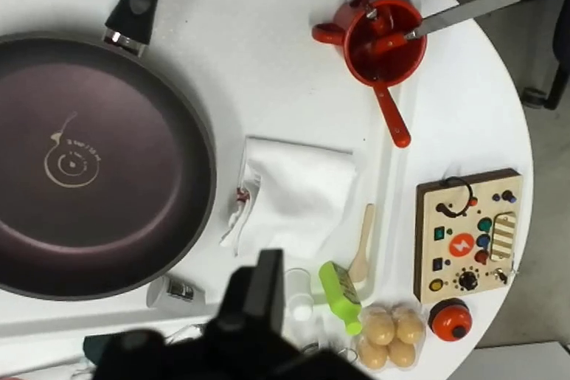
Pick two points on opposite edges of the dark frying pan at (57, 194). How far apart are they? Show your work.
Physical span ≈ 30.4 cm
Edges: (19, 34), (160, 273)
Span in pixels = √((160 - 19)² + (273 - 34)²) = 277 px
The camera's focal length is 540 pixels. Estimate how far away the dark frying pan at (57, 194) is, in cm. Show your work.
Distance = focal length · physical span / span in pixels = 540 · 30.4 / 277 = 59.3 cm
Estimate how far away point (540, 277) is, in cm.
199.6
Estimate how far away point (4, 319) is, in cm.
69.7
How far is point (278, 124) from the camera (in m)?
0.660
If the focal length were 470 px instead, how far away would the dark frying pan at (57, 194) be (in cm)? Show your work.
Distance = focal length · physical span / span in pixels = 470 · 30.4 / 277 = 51.6 cm
